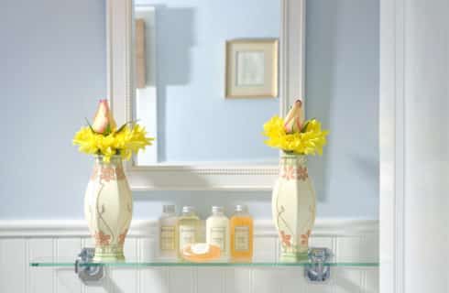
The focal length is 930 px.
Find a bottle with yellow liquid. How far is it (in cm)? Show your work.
Pixel: (241, 234)
Edge pixels: (241, 205), (242, 261)
Span in the image = sqrt((242 - 241)^2 + (261 - 205)^2) = 56 px
True span ≈ 11.3 cm
Distance = focal length * true span / span in the image = 930 * 11.3 / 56 = 187.7 cm
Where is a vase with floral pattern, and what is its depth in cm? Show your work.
Pixel: (108, 208)
Edge pixels: (109, 261), (111, 157)
Span in the image = sqrt((111 - 109)^2 + (261 - 157)^2) = 104 px
True span ≈ 20.5 cm
Distance = focal length * true span / span in the image = 930 * 20.5 / 104 = 183.3 cm
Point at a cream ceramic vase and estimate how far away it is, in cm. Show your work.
Pixel: (293, 207)
Edge pixels: (293, 155), (294, 261)
Span in the image = sqrt((294 - 293)^2 + (261 - 155)^2) = 106 px
True span ≈ 21.0 cm
Distance = focal length * true span / span in the image = 930 * 21.0 / 106 = 184.2 cm
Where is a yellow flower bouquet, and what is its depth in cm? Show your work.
Pixel: (111, 136)
Edge pixels: (77, 132), (151, 141)
Span in the image = sqrt((151 - 77)^2 + (141 - 132)^2) = 75 px
True span ≈ 14.7 cm
Distance = focal length * true span / span in the image = 930 * 14.7 / 75 = 182.3 cm
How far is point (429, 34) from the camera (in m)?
1.120
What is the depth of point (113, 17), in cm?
196.7
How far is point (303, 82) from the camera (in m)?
1.967
